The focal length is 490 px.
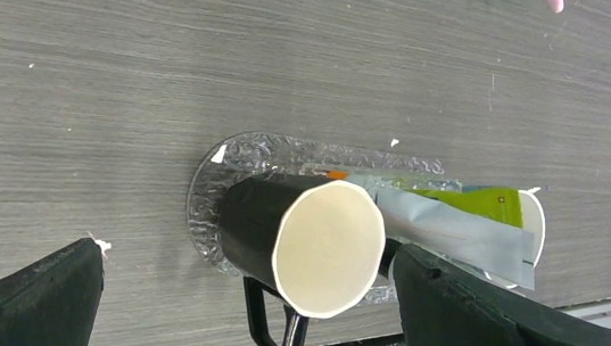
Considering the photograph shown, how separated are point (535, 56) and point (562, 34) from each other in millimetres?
58

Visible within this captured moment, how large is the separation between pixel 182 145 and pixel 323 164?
0.128 meters

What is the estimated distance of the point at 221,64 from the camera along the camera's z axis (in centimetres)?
37.1

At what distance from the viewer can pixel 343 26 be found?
1.421 ft

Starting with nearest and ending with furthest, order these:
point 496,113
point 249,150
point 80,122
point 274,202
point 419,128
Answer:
point 274,202, point 80,122, point 249,150, point 419,128, point 496,113

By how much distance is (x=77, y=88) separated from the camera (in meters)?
0.313

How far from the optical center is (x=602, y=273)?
2.396 feet

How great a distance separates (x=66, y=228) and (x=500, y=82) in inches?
18.22

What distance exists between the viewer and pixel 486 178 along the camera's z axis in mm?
561

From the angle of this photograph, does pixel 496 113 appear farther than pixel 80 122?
Yes

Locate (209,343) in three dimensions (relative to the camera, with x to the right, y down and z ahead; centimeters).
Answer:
(-7.7, 13.7, 38.5)

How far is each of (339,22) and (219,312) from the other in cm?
26.4

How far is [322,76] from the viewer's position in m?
0.425

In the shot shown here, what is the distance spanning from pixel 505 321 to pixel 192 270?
313mm

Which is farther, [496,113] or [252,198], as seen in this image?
[496,113]

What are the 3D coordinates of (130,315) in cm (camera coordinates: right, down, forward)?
(-12.9, 10.5, 34.5)

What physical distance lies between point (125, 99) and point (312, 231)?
160 mm

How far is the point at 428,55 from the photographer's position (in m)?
0.494

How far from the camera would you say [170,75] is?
0.348 metres

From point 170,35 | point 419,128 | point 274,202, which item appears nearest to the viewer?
point 274,202

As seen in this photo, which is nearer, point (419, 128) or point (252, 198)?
point (252, 198)

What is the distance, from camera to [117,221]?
0.335 meters

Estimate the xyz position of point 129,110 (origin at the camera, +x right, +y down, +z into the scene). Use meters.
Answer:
(-0.123, -0.043, 0.334)
